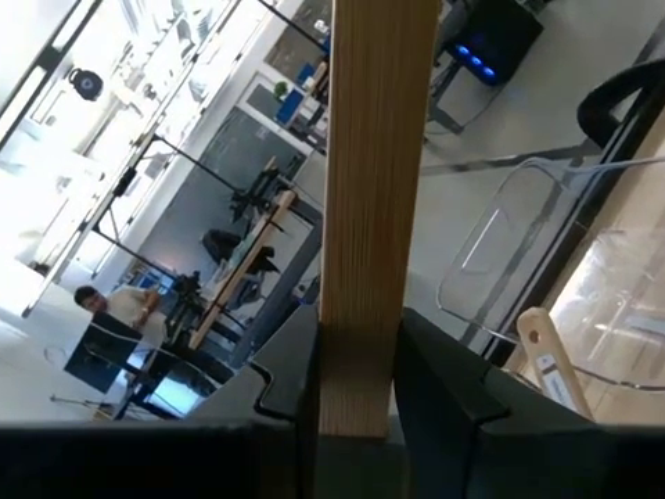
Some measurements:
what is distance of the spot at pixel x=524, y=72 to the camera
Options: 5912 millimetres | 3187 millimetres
3187 millimetres
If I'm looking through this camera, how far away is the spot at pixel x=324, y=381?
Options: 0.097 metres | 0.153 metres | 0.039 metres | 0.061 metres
0.097 metres
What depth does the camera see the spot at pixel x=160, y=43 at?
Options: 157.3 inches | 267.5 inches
157.3 inches
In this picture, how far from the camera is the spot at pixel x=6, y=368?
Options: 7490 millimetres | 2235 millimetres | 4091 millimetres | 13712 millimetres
4091 millimetres
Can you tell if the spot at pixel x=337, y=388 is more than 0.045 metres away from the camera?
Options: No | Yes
Yes
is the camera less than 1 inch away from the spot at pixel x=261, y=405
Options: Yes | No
No
